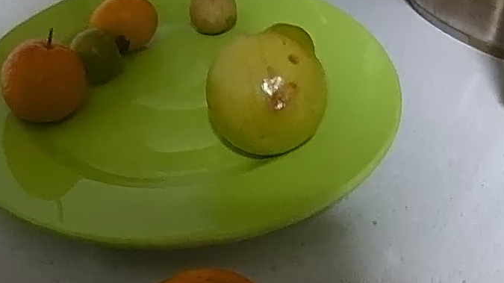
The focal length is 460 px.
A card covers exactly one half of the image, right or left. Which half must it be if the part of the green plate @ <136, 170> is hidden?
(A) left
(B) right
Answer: A
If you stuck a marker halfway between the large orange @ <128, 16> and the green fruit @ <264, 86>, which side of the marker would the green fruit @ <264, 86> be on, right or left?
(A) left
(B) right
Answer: B
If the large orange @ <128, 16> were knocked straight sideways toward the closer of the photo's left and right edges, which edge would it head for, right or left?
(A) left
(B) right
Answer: A
